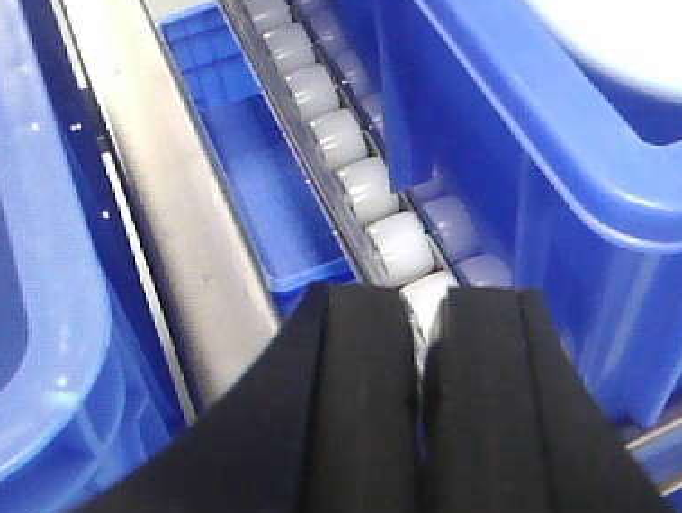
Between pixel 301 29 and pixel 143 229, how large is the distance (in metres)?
0.175

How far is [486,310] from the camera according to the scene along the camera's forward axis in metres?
0.111

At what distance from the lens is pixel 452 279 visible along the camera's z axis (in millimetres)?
399

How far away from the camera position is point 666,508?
0.262 ft

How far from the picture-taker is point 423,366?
0.108 meters

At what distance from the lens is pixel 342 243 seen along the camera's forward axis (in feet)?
1.394

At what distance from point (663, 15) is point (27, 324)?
297 mm

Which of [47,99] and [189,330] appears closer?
[47,99]

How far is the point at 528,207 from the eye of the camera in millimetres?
248

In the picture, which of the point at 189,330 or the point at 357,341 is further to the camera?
the point at 189,330

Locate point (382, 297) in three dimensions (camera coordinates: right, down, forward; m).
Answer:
(0.005, 0.005, 0.116)

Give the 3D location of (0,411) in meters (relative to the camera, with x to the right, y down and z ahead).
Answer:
(-0.059, 0.026, 0.164)

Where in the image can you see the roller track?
(314,112)

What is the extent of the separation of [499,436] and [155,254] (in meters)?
0.281

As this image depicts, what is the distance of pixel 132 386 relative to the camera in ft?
0.669

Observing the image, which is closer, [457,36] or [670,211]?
[670,211]

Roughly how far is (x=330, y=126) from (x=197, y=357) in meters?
0.158

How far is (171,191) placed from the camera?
0.377 meters
